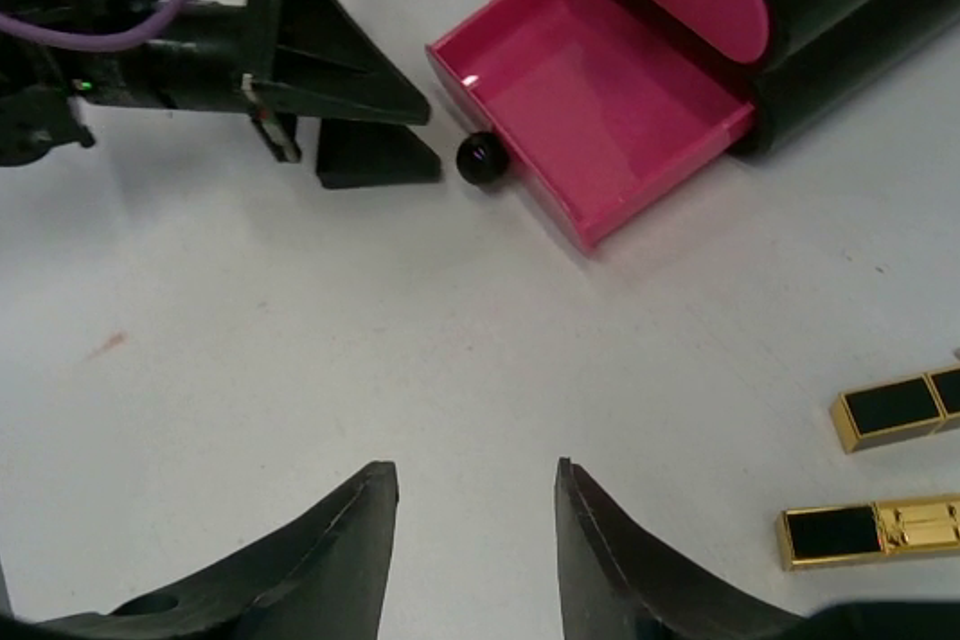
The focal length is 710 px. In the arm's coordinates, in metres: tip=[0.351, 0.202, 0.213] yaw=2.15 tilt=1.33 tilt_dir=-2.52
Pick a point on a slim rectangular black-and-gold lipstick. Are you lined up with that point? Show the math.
Slim rectangular black-and-gold lipstick: at (917, 527)
Where the gripper would land if lowered straight down: (573, 616)
Gap right in the image ≈ 0.143 m
Gap up in the image ≈ 0.026 m
Image right, in the arm's axes = (cos(yaw), sin(yaw)) = (cos(2.15), sin(2.15)) = (-0.547, 0.837)
Image up, in the arm's axes = (-sin(yaw), cos(yaw)) = (-0.837, -0.547)
Move = gap right × image right + gap up × image up = 0.143 × (-0.547, 0.837) + 0.026 × (-0.837, -0.547) = (-0.100, 0.105) m
Goal = tip + move = (0.351, 0.202) + (-0.100, 0.105) = (0.251, 0.307) m
Length of the move = √((-0.100)² + 0.105²) = 0.145 m
Lined up (within 0.02 m)? 0.145 ≥ 0.02, so no
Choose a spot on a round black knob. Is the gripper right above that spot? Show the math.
Round black knob: at (480, 159)
Where the gripper would land if lowered straight down: (573, 616)
Gap right in the image ≈ -0.038 m
Gap up in the image ≈ 0.240 m
Image right, in the arm's axes = (cos(yaw), sin(yaw)) = (cos(2.15), sin(2.15)) = (-0.547, 0.837)
Image up, in the arm's axes = (-sin(yaw), cos(yaw)) = (-0.837, -0.547)
Move = gap right × image right + gap up × image up = -0.038 × (-0.547, 0.837) + 0.240 × (-0.837, -0.547) = (-0.180, -0.163) m
Goal = tip + move = (0.351, 0.202) + (-0.180, -0.163) = (0.171, 0.039) m
Length of the move = √((-0.180)² + (-0.163)²) = 0.243 m
Lined up (within 0.02 m)? 0.243 ≥ 0.02, so no
